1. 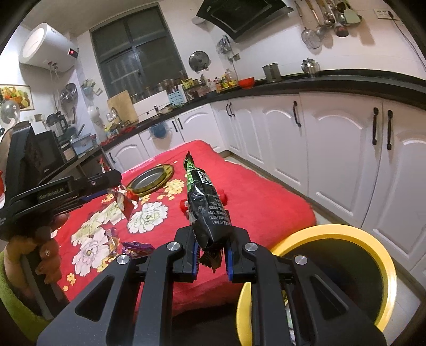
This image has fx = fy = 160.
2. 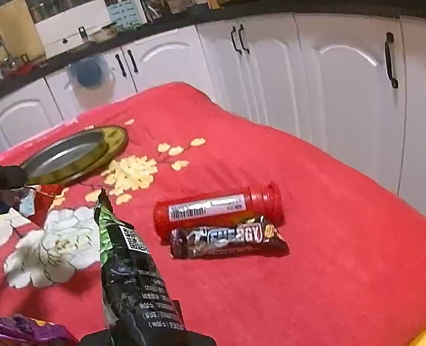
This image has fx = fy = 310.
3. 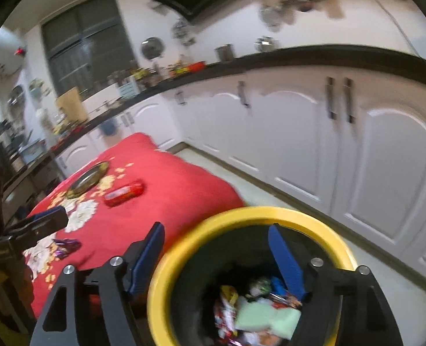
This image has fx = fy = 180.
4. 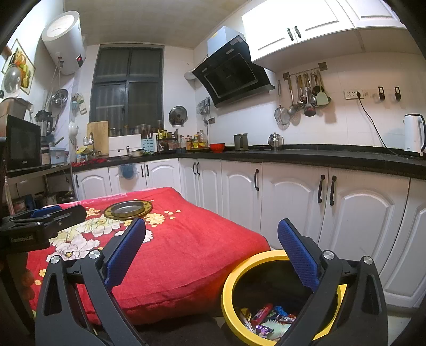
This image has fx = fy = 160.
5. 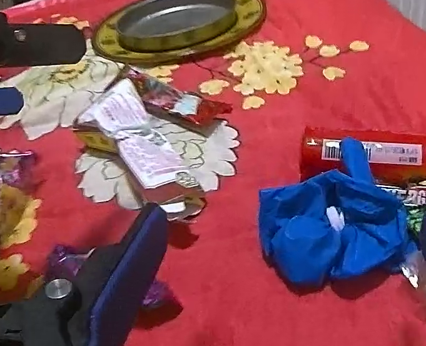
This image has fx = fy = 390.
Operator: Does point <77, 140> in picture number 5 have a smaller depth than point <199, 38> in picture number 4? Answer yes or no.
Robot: yes
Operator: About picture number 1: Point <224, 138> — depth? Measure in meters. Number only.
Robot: 1.78
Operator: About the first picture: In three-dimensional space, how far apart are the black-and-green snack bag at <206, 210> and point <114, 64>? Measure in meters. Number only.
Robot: 2.72
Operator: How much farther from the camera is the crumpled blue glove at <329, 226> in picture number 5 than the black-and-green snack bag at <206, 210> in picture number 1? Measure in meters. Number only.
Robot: 0.08
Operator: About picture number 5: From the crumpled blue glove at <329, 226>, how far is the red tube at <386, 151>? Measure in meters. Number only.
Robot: 0.06
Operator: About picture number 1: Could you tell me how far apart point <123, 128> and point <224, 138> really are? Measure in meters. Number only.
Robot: 1.28
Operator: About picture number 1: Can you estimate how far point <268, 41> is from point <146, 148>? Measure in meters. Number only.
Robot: 1.63
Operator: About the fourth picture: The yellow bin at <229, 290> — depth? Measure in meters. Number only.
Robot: 0.26
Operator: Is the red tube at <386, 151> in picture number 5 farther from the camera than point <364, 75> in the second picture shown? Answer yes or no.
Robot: no
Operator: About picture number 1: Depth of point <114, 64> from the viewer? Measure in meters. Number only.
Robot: 1.69
